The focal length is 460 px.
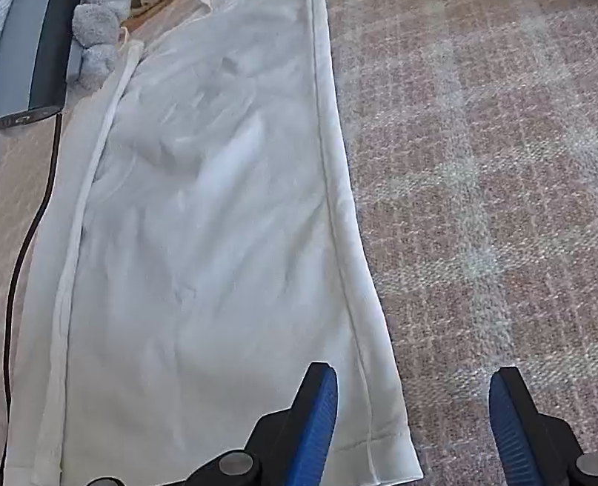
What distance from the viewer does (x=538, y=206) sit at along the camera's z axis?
14.5cm

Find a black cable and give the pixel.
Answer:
[9,310]

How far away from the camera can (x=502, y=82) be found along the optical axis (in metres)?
0.178

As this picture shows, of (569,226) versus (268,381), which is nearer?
(569,226)

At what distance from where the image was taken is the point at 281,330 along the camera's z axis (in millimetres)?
179

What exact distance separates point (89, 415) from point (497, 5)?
12.35 inches

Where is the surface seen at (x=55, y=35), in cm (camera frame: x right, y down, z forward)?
(-11.8, -9.4, 17.5)

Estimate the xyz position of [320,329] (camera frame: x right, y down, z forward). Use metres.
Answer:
(0.008, 0.032, 0.169)

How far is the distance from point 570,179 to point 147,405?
208 millimetres

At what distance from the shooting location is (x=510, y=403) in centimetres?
8.6

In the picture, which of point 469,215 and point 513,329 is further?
point 469,215

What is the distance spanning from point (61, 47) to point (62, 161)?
0.755 feet

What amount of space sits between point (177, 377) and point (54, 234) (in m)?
0.209

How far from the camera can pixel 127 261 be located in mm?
259

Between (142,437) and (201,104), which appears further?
(201,104)

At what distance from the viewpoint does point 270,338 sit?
18.1cm

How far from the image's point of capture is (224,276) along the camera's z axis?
0.687 ft

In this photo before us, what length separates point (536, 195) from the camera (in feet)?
0.482
